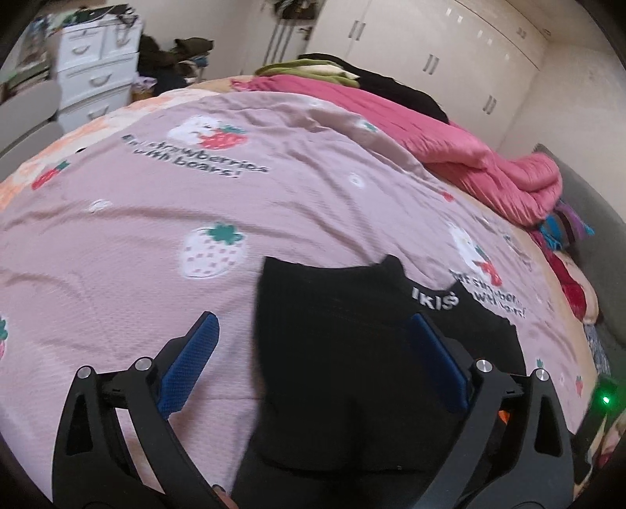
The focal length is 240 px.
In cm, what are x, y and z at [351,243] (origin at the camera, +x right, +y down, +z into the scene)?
(4.7, -0.7, 28.8)

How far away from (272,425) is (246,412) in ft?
0.072

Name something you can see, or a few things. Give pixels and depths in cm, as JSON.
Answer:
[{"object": "rolled pink quilt", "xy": [450, 149], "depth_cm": 67.0}, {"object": "black garment", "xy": [352, 333], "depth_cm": 19.7}]

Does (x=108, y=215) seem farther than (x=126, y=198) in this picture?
No

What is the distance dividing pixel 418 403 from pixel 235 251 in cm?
21.9

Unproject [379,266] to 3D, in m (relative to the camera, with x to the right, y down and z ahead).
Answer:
(0.075, 0.019, 0.263)

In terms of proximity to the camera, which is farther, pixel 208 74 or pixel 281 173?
pixel 208 74

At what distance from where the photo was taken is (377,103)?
0.689 metres

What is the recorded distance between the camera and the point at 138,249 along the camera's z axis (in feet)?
0.593

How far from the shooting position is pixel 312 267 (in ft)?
0.782

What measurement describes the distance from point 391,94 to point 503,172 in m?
0.701

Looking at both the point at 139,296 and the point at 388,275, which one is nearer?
the point at 139,296

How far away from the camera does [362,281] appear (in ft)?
0.805

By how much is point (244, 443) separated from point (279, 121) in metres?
0.533

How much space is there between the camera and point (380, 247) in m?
0.309

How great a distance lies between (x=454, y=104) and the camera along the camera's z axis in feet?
6.192

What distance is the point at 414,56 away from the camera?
1.648 m

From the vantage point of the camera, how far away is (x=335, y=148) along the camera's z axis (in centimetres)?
45.6
